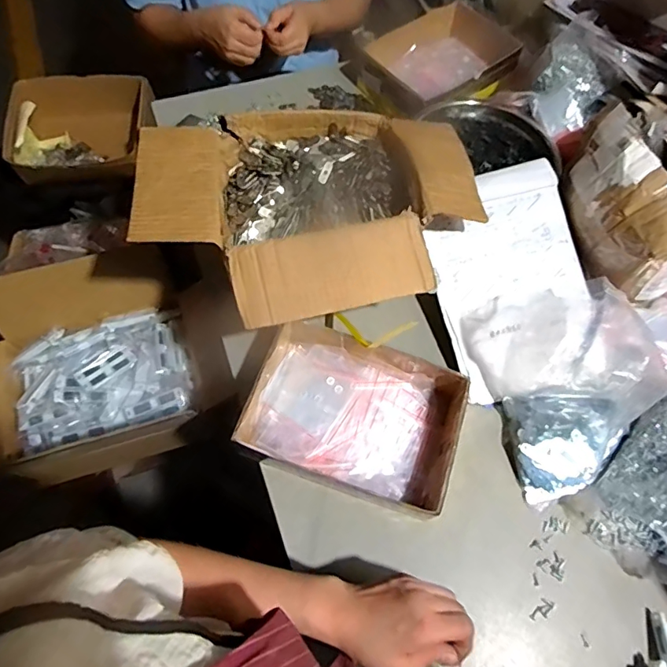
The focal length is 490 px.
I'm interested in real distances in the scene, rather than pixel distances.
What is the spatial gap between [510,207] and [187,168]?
1.467 feet

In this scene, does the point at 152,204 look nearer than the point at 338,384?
Yes

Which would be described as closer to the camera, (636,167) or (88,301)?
(636,167)

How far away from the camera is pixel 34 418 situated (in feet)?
2.607

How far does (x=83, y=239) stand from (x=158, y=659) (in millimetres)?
969

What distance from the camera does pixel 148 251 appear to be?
83.1cm

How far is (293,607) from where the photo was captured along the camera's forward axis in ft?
1.494

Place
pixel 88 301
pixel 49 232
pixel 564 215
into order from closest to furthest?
1. pixel 564 215
2. pixel 88 301
3. pixel 49 232

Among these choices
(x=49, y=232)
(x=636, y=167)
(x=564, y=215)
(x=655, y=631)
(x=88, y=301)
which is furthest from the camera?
(x=49, y=232)

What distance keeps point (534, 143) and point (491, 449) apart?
0.473m

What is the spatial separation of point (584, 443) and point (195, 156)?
1.968 ft

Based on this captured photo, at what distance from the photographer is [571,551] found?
0.584 meters

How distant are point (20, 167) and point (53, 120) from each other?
16.9cm

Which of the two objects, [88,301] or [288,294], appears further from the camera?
[88,301]

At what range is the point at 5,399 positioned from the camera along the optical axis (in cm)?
79.7

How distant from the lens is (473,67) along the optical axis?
0.915 m

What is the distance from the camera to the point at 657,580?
57.4 cm

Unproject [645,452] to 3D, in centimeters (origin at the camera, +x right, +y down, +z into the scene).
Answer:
(38.1, 14.6, 59.6)

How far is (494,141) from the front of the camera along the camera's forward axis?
0.786 meters

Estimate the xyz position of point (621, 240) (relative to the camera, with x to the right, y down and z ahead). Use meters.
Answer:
(0.378, -0.122, 0.638)

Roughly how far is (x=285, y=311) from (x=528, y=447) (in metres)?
0.349

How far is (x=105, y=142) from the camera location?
116.3 centimetres

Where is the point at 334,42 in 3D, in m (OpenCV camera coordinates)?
(0.003, -0.658, 1.100)
